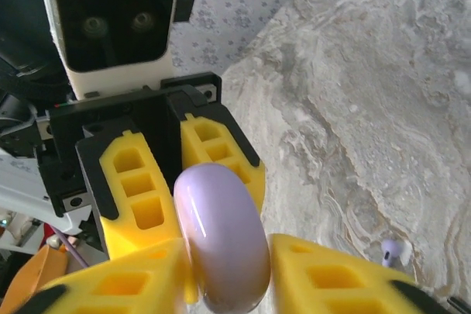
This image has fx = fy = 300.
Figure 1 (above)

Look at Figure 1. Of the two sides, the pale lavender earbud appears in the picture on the right.
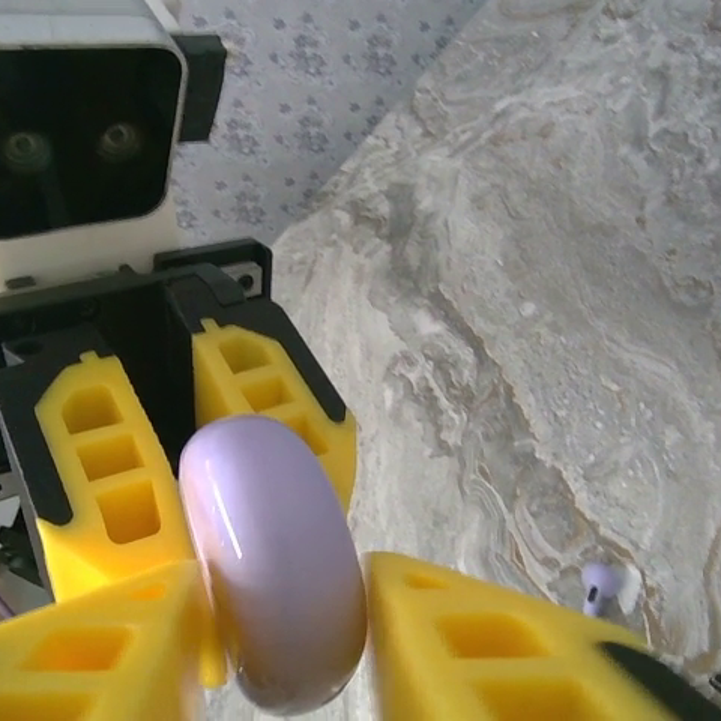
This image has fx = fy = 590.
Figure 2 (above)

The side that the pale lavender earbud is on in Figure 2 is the right.
